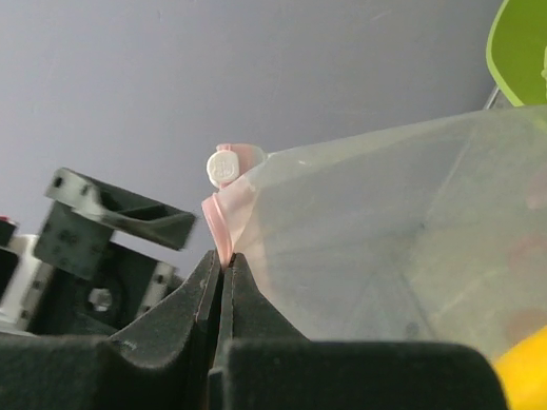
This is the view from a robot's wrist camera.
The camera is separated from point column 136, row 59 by 24.5 in.
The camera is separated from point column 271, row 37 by 24.3 in.
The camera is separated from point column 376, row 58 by 25.2 in.
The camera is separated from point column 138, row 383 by 1.7 in.
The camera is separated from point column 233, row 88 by 25.4 in.
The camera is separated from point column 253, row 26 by 24.0 in.
